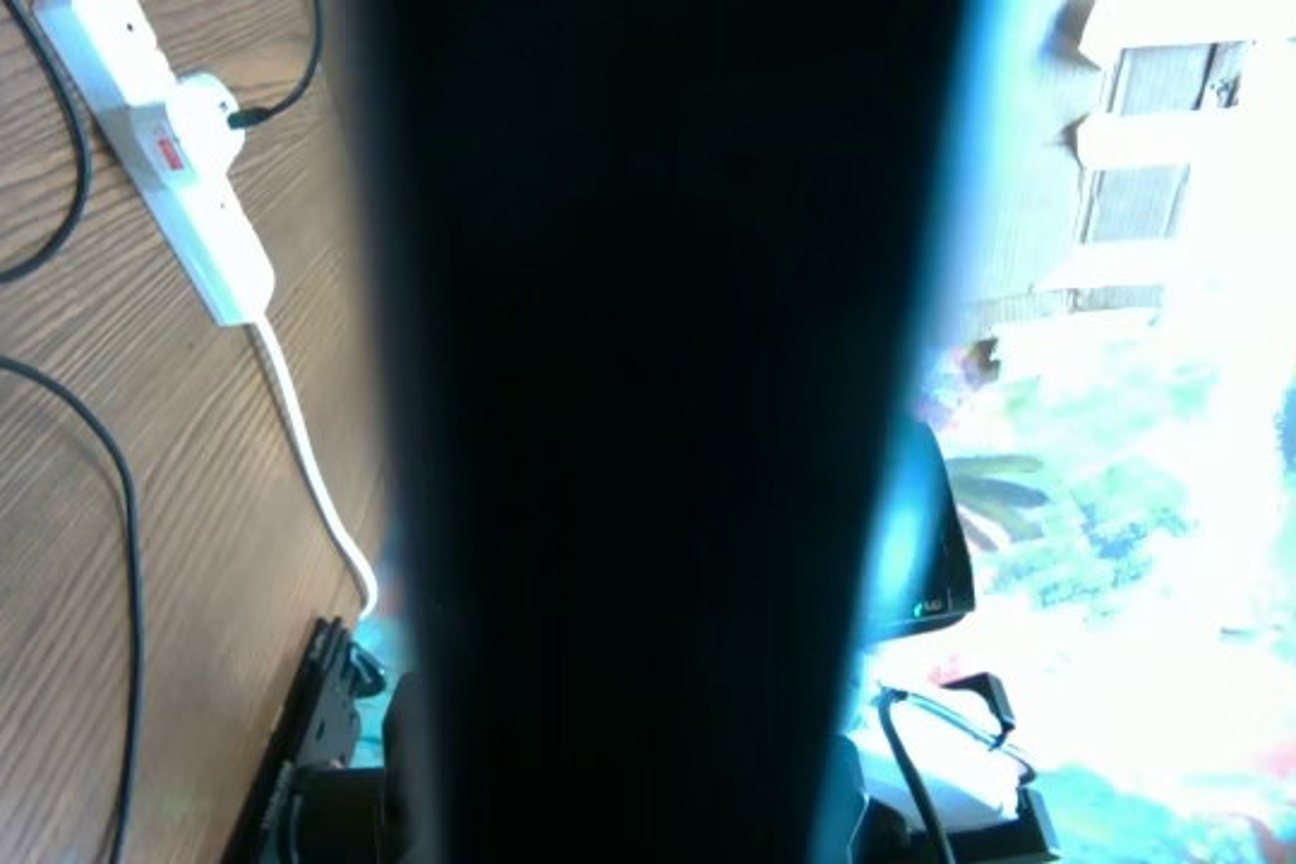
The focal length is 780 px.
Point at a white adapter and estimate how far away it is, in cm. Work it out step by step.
Location: (162, 116)
Edge pixels: (129, 172), (237, 108)
Apparent size = √((237 - 129)² + (172 - 108)²) = 126 px
True size ≈ 7.1 cm
Depth = focal length × true size / apparent size = 780 × 7.1 / 126 = 44.0 cm
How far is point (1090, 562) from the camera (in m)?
1.086
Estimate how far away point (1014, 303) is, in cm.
87.3
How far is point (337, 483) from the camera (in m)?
0.669
